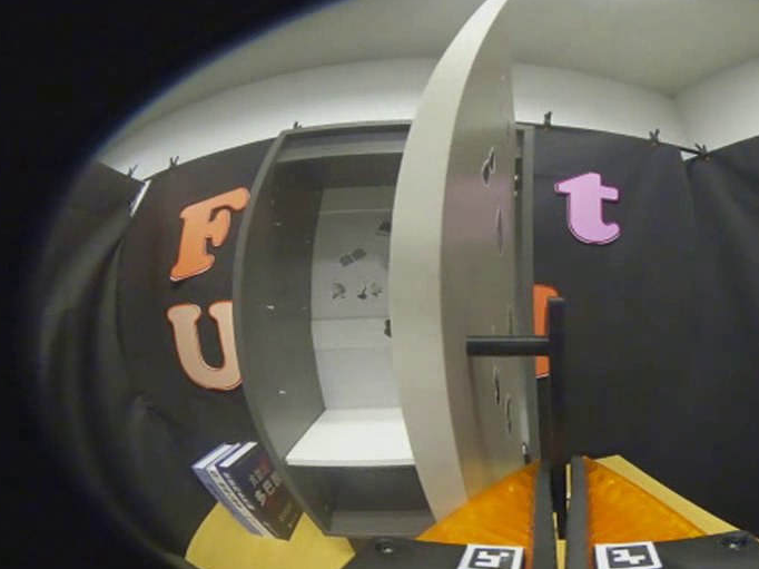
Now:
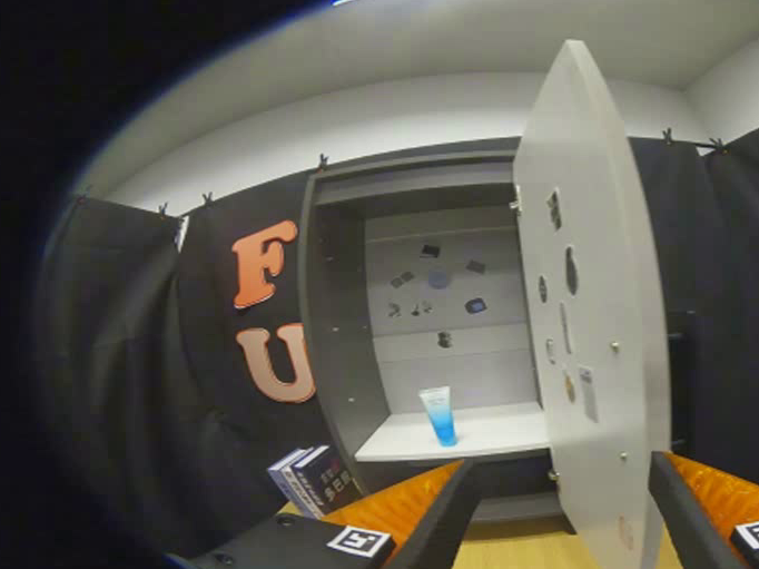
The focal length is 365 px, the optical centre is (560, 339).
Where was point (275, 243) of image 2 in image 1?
[224, 211]
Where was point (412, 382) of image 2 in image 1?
[350, 374]
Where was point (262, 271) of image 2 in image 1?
[204, 240]
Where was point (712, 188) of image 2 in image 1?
[690, 193]
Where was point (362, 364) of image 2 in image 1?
[298, 350]
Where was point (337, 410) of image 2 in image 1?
[264, 401]
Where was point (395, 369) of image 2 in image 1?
[333, 358]
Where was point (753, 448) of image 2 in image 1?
[708, 459]
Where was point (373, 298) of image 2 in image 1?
[317, 277]
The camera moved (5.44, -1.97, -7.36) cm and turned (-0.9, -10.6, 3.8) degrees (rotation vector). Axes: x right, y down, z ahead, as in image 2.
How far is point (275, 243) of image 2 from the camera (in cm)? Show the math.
Match in image 1: (224, 211)
Lens distortion: too large to triangulate
Depth by eye ≈ 70.5 cm
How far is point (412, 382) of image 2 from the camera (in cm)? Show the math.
Match in image 1: (350, 374)
Lens distortion: too large to triangulate
Depth by eye ≈ 80.8 cm
